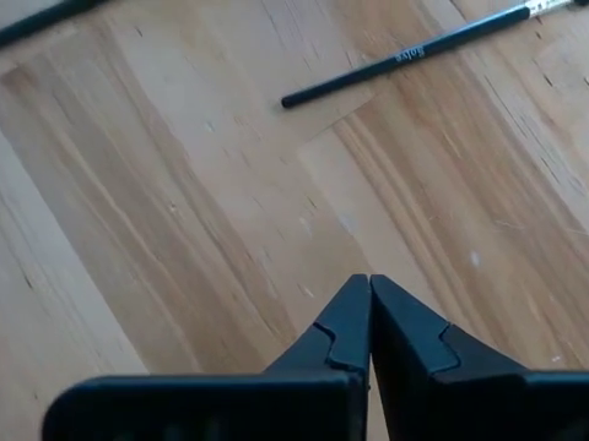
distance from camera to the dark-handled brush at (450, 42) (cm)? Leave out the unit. 15.3
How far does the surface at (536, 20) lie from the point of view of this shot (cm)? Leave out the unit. 15.2
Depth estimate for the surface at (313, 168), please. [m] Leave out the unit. 0.152
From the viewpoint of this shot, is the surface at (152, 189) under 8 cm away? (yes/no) No.
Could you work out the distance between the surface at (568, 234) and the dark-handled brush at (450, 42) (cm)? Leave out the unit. 8.8
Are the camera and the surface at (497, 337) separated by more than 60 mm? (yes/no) Yes.
